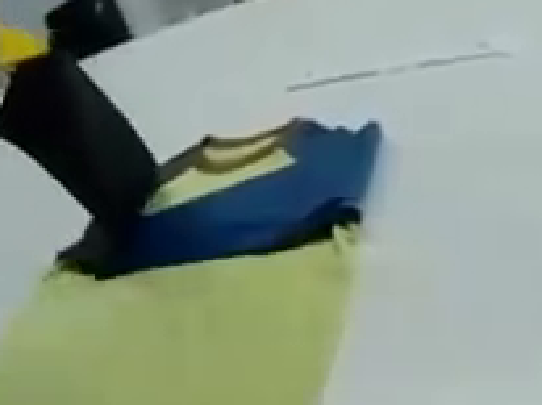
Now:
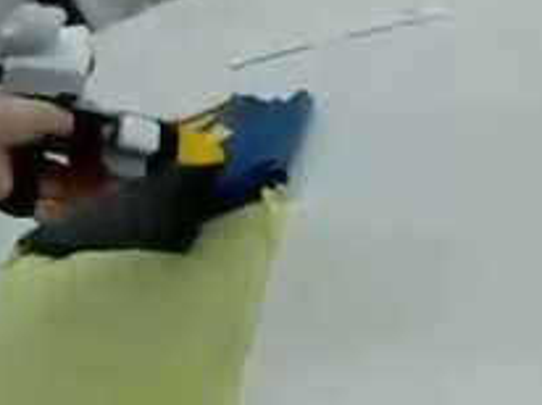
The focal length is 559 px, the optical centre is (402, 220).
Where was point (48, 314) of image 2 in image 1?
[90, 338]
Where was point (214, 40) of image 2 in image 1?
[269, 57]
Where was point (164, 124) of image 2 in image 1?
moved
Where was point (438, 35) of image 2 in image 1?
[510, 72]
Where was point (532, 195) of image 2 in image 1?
out of view
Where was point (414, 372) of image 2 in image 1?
out of view
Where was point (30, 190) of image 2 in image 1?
moved
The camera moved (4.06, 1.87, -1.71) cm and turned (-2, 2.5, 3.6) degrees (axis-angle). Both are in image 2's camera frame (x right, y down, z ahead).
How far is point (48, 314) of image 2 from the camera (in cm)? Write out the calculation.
Match in image 1: (90, 338)
Lens distortion: too large to triangulate
Estimated depth ≈ 42.4 cm
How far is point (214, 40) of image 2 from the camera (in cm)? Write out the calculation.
Match in image 1: (269, 57)
Lens distortion: too large to triangulate
Estimated depth ≈ 83.8 cm
